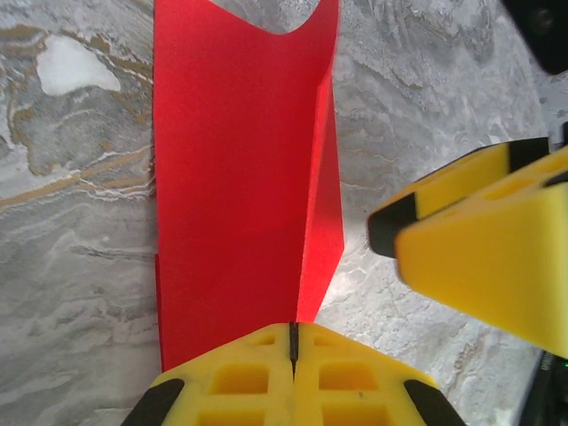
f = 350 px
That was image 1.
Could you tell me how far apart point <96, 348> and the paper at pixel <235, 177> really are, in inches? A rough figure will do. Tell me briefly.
About 3 inches, straight-line.
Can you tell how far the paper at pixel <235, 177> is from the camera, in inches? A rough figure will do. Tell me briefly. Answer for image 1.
Close to 5 inches.
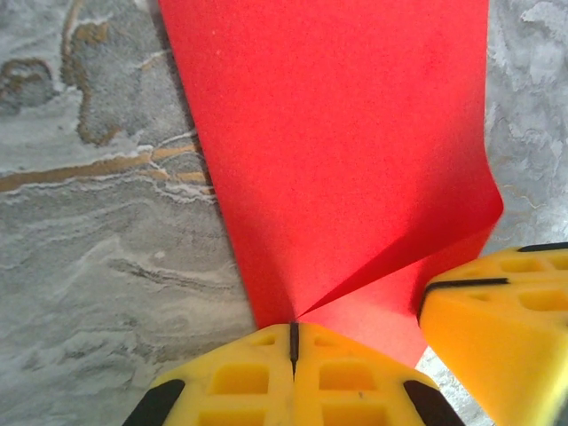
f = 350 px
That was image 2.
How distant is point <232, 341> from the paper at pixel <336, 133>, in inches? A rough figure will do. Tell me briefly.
Roughly 2 inches in a straight line.
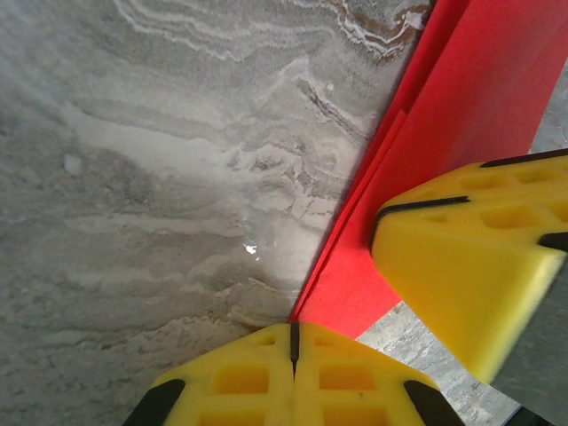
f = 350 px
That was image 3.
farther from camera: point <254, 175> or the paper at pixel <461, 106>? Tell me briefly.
That's the paper at pixel <461, 106>.
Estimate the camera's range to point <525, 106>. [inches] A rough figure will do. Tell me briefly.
I'd estimate 5 inches.
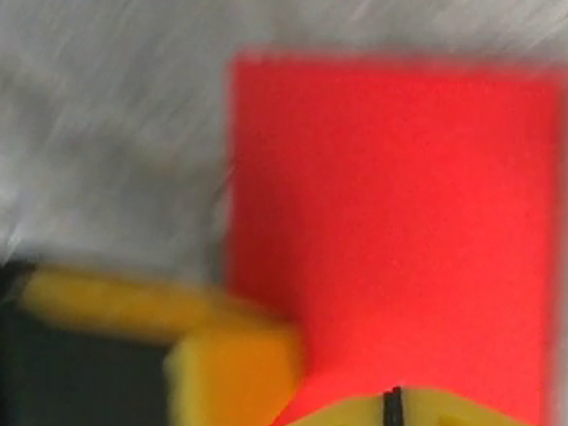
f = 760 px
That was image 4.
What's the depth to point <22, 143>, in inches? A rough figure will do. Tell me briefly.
Approximately 11 inches.
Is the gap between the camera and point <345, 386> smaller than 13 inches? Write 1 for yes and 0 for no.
1
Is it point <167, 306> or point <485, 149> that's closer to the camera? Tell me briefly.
I'd say point <485, 149>.
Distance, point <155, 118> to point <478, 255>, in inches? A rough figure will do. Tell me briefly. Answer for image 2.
Around 5 inches.
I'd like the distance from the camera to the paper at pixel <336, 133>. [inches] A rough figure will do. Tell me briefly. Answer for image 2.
About 3 inches from the camera.
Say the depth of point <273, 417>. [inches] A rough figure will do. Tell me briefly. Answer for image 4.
That's 7 inches.
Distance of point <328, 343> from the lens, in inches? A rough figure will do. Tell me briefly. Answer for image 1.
Looks like 3 inches.
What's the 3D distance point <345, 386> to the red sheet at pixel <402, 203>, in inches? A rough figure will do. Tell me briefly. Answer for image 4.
Around 2 inches.
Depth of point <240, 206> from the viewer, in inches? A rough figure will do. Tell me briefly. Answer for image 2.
About 3 inches from the camera.
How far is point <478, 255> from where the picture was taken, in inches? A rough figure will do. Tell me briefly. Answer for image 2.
6 inches.
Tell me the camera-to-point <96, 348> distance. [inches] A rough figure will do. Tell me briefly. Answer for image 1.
The depth is 4 inches.
